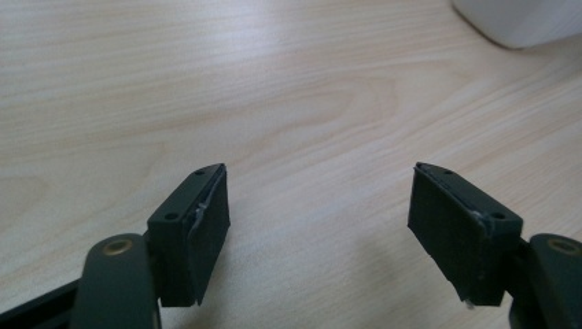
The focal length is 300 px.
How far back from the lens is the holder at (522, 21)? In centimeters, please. Maybe 18.5 cm.
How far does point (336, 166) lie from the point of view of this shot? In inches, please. About 5.3 in.
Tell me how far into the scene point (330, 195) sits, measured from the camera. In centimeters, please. Somewhere near 12.6 cm.
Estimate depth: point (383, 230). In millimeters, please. Maybe 121 mm.
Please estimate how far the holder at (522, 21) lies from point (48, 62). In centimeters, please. Looks like 26.7 cm.
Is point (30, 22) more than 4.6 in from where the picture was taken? yep
